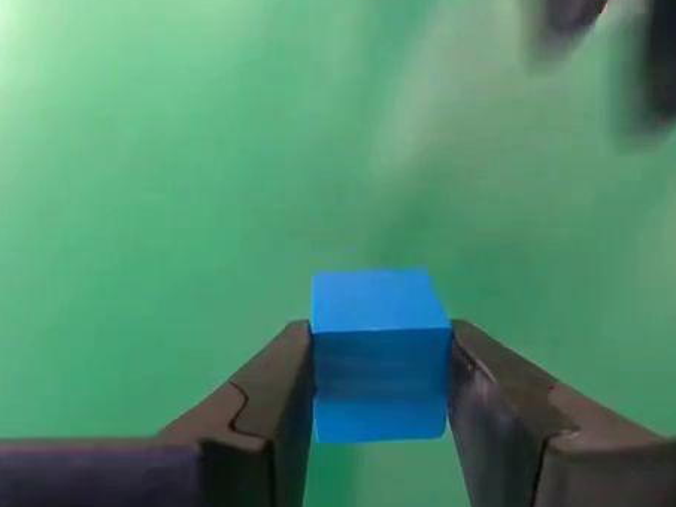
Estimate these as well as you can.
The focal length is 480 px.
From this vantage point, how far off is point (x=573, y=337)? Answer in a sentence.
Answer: Point (x=573, y=337) sits about 0.194 meters away.
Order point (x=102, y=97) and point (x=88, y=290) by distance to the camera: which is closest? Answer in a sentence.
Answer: Pretty sure it's point (x=88, y=290).
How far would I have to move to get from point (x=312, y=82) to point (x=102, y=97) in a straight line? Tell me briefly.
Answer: Looks like 0.100 meters.
